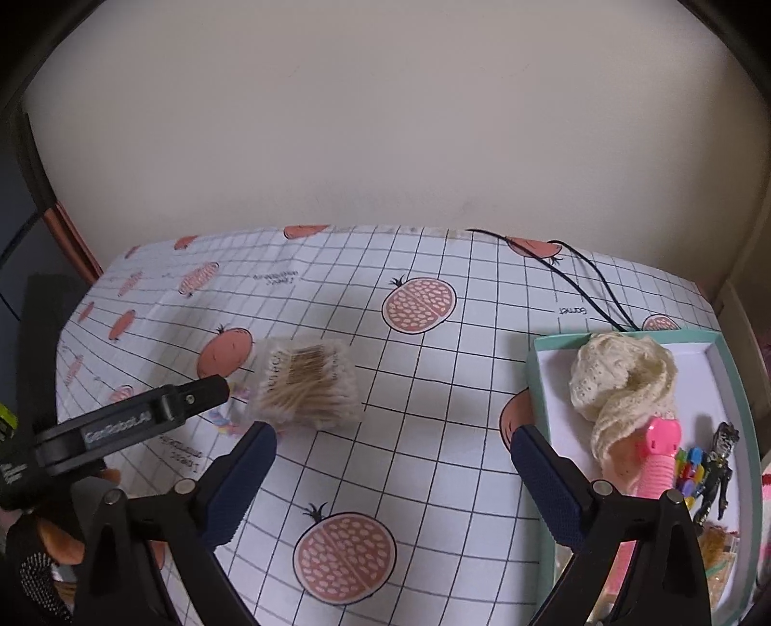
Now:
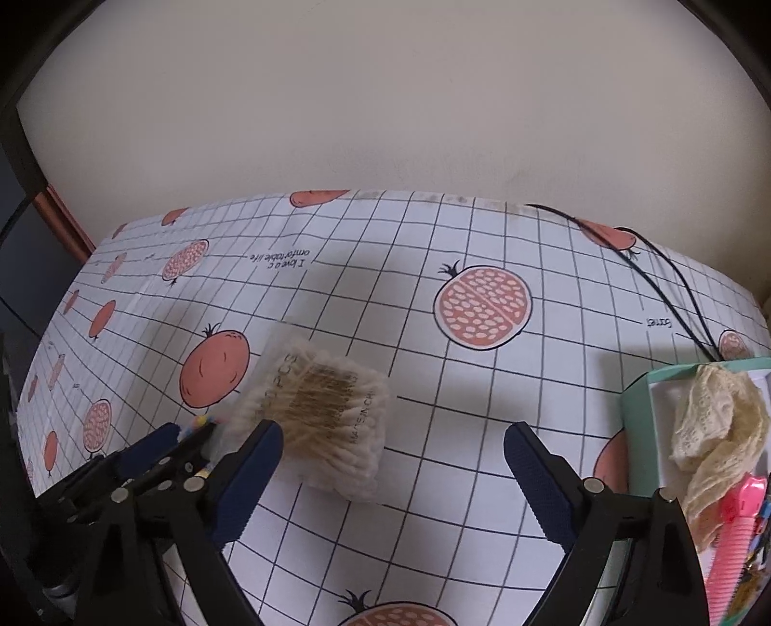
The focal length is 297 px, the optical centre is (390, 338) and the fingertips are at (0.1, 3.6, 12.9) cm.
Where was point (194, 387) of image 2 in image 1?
[209, 368]
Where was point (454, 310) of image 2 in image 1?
[396, 309]
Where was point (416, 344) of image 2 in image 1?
[368, 331]
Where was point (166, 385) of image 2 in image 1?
[184, 369]
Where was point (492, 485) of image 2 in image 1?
[415, 423]
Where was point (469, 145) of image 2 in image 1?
[420, 185]
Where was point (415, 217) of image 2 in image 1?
[376, 245]
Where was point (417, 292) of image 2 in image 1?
[371, 297]
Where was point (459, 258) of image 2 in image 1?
[404, 273]
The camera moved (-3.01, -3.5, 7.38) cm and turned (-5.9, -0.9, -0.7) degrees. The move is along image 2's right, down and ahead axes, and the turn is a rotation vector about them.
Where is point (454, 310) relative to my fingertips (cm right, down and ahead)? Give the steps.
Same point in image 1: (396, 309)
Lens distortion: small
With the camera's turn undone = (396, 309) rotated by (5.9, 0.9, 0.7) degrees = (401, 278)
Disparity in x = 401 − 454 = -53 px
Pixels from centre = 401 − 390 = 11 px
Depth = (focal length × move right − pixels from centre × move ahead) / disparity = (297 × (-3.01) − 11 × 7.38) / (-53) = (-893.97 − 81.18) / (-53) = -975.15 / (-53) = 18.4 cm
Right of the camera = (x − centre x) × depth / focal length = (454 − 390) × 18.4 / 297 = 4.0 cm
Down from the camera = (y − centre y) × depth / focal length = (310 − 338) × 18.4 / 297 = -1.7 cm
Offset = (right, down, depth) − fingertips = (4.0, -1.7, 18.4) − (0.1, 3.6, 12.9) = (3.9, -5.3, 5.5) cm
Between the fingers? no
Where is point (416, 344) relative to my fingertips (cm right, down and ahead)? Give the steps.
Same point in image 1: (368, 331)
Lens distortion: small
With the camera's turn undone = (368, 331) rotated by (5.9, 0.9, 0.7) degrees = (373, 300)
Disparity in y = 300 − 344 = -44 px
Pixels from centre = 300 − 338 = -38 px
Depth = (focal length × move down − pixels from centre × move ahead) / disparity = (297 × (-3.5) − (-38) × 7.38) / (-44) = (-1039.5 − (-280.44)) / (-44) = -759.06 / (-44) = 17.3 cm
Right of the camera = (x − centre x) × depth / focal length = (416 − 390) × 17.3 / 297 = 1.5 cm
Down from the camera = (y − centre y) × depth / focal length = (344 − 338) × 17.3 / 297 = 0.3 cm
Offset = (right, down, depth) − fingertips = (1.5, 0.3, 17.3) − (0.1, 3.6, 12.9) = (1.4, -3.3, 4.4) cm
Between the fingers? no
